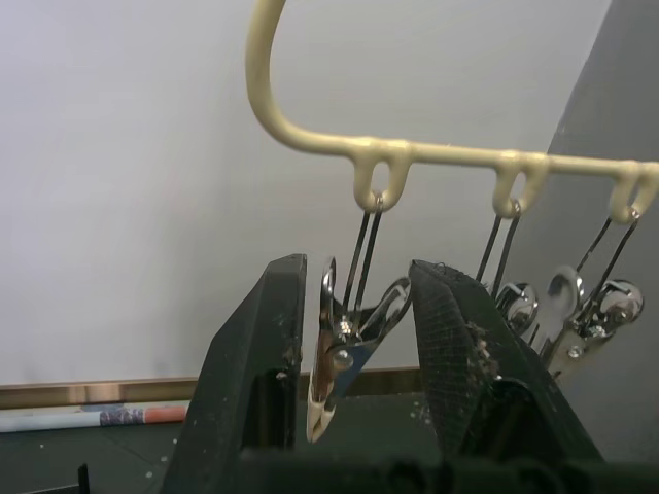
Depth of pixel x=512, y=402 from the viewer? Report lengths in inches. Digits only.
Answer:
2.5
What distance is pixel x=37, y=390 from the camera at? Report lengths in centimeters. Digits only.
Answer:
86.4
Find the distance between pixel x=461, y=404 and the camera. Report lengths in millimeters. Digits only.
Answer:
68
